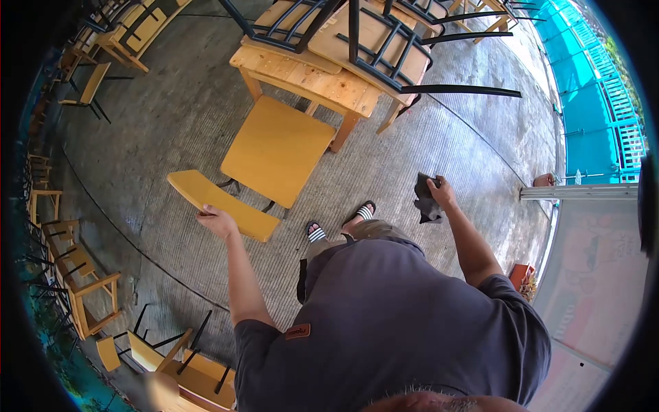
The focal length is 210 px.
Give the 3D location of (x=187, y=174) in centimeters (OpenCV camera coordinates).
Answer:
(-48.0, -10.0, 56.6)

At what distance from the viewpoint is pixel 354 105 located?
0.659m

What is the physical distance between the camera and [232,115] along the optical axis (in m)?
1.272

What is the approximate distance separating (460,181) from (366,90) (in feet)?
4.150

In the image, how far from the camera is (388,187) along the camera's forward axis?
1.414 m

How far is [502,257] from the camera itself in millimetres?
1585

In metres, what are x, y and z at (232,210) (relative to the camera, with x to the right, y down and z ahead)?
(-0.328, 0.016, 0.625)

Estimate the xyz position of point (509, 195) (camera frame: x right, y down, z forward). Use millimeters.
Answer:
(1758, -96, 1568)

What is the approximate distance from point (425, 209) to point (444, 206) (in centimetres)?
13.2

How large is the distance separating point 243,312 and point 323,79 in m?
0.740

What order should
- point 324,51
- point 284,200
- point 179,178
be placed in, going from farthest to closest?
point 284,200 > point 324,51 > point 179,178

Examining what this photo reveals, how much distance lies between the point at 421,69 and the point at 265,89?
3.703 feet

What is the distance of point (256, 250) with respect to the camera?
134.5 cm

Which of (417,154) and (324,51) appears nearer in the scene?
(324,51)

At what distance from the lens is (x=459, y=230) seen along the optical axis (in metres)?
0.462

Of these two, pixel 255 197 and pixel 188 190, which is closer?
pixel 188 190

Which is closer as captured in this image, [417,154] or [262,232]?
[262,232]

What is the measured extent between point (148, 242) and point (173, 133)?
90.0cm

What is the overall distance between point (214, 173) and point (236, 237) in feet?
3.203

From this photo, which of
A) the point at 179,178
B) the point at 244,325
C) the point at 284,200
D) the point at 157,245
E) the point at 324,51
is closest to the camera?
the point at 244,325

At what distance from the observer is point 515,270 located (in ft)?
5.053

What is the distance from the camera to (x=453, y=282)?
0.254m

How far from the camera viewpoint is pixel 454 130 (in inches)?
59.65
